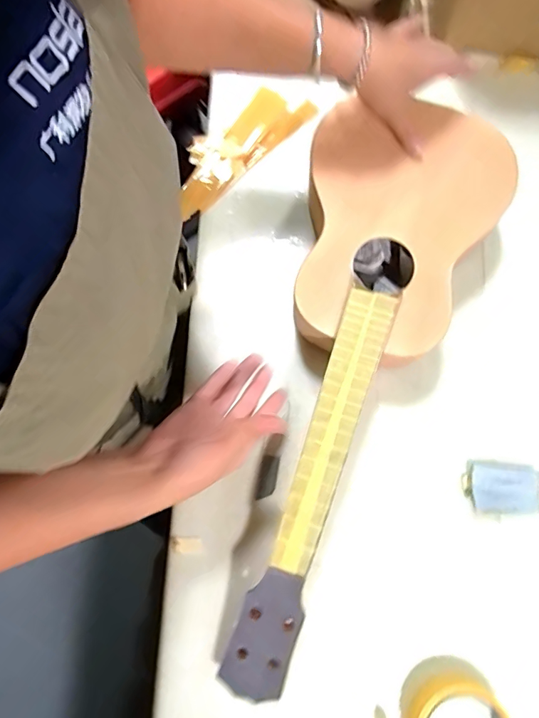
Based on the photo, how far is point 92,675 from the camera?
1.781 m

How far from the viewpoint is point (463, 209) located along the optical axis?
44.3cm

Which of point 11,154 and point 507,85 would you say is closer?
point 11,154

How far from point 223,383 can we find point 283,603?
0.667 ft

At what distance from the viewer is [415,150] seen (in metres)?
0.444

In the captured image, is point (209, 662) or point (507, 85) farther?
point (507, 85)

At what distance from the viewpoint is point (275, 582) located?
1.285 feet

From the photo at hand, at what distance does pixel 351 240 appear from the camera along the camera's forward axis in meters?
0.439

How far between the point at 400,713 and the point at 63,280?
458mm

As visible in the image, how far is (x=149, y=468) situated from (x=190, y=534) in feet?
0.486

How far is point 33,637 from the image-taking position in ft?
5.960

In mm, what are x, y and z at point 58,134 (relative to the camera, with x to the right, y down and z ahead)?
(-85, -90, 183)

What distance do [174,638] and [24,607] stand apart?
1913 mm

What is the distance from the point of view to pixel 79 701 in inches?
66.76

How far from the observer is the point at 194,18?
383 mm

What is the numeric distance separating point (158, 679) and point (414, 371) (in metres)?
0.395

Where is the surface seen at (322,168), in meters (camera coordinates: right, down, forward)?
(0.054, -0.192, 0.452)

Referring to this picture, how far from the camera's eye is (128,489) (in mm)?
321

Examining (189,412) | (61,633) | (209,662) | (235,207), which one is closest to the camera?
(189,412)

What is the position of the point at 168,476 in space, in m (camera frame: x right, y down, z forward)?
(-0.074, 0.087, 0.328)

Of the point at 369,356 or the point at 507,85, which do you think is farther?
the point at 507,85

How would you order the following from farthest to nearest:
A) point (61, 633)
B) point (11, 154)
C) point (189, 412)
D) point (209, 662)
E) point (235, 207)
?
point (61, 633) → point (235, 207) → point (209, 662) → point (189, 412) → point (11, 154)

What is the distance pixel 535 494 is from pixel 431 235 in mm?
280
